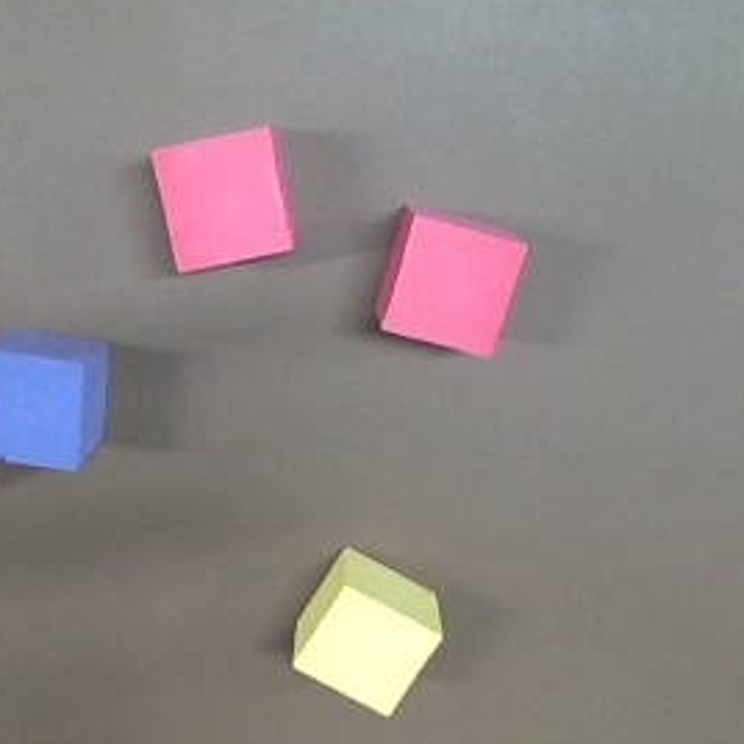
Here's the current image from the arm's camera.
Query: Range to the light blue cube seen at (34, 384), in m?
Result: Maybe 0.554 m.
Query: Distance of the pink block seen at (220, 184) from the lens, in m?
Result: Maybe 0.522 m.
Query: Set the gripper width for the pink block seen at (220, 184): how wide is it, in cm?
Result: Close to 6.0 cm.
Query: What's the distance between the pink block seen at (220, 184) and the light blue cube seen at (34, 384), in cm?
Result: Roughly 14.0 cm.
